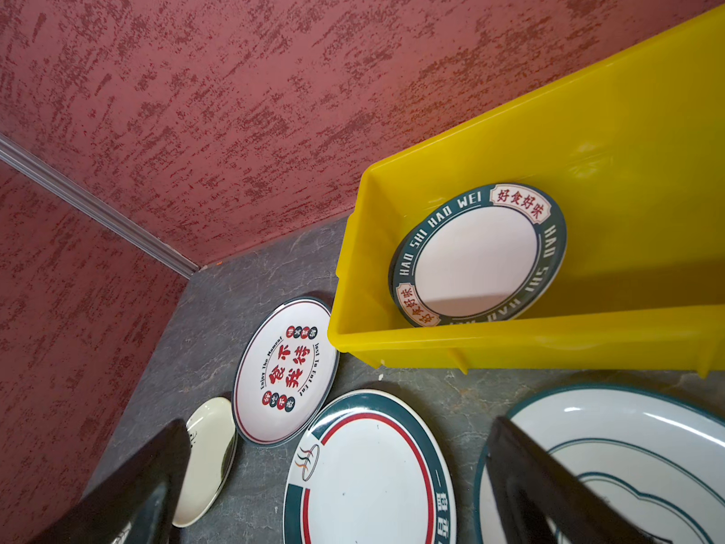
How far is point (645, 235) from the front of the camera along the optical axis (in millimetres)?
289

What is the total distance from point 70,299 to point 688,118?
3.429 feet

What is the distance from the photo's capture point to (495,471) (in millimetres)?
96

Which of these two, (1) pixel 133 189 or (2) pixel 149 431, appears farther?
(1) pixel 133 189

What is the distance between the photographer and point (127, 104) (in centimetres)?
46.6

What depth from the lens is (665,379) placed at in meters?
0.240

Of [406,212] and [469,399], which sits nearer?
[469,399]

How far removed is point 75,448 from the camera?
608 mm

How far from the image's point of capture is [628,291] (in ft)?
0.901

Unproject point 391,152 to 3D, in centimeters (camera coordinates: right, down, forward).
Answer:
(4.4, -17.9, 48.9)

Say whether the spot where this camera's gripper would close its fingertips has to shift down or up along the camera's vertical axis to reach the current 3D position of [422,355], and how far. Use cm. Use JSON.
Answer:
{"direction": "down", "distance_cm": 2.3}

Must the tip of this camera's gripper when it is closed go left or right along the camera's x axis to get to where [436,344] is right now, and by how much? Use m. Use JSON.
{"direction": "right", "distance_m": 0.066}

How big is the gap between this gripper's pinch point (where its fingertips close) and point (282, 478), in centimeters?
33.1

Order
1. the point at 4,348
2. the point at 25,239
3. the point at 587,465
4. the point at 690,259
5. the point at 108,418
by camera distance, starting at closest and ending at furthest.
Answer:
1. the point at 587,465
2. the point at 690,259
3. the point at 4,348
4. the point at 25,239
5. the point at 108,418

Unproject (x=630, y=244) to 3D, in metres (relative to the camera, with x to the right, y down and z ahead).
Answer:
(0.234, -0.023, 0.291)

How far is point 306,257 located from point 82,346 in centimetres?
57.5

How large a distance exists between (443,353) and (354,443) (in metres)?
0.142

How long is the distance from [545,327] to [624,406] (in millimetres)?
91

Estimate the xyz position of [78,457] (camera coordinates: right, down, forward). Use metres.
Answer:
(-0.618, 0.377, 0.609)

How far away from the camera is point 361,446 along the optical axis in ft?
1.061

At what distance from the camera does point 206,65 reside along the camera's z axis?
0.403 meters

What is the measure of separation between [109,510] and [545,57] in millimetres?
490

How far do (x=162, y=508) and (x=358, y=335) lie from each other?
20.9cm

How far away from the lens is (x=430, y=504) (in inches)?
10.42

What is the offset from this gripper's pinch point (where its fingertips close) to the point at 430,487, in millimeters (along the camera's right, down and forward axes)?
(67, 124, 176)

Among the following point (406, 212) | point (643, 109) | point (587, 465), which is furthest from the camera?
point (406, 212)

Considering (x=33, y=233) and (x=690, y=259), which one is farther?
(x=33, y=233)
